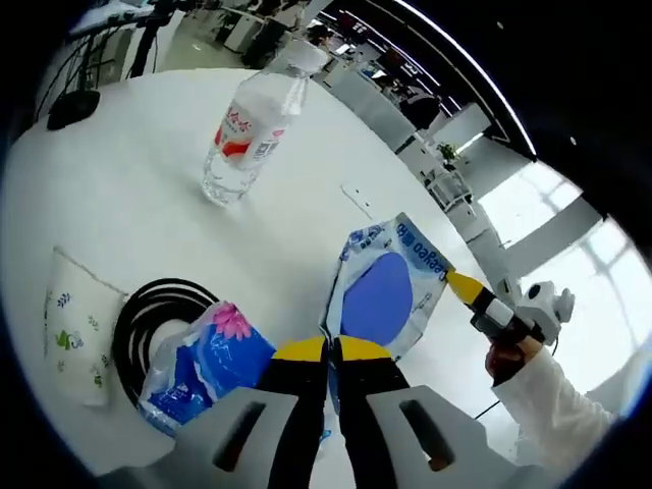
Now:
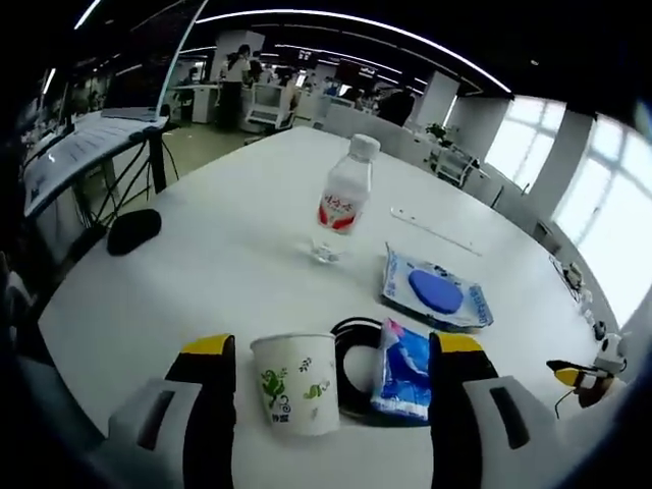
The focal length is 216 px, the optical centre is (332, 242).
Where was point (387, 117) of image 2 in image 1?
[405, 115]
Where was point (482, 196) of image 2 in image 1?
[462, 230]
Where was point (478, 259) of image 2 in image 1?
hidden
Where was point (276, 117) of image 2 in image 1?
hidden
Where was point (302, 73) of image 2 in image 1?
[349, 45]
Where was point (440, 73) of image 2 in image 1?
[478, 106]
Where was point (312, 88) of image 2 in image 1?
[352, 62]
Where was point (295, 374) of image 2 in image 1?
[54, 306]
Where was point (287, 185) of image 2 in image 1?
hidden
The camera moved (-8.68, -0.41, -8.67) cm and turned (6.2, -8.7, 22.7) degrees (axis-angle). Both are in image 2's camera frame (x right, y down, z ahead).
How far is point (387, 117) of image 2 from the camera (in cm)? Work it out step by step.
Match in image 1: (405, 115)
Lens distortion: too large to triangulate
Depth by eye ≈ 208.1 cm
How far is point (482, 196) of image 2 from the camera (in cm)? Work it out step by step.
Match in image 1: (462, 230)
Lens distortion: too large to triangulate
Depth by eye ≈ 276.6 cm
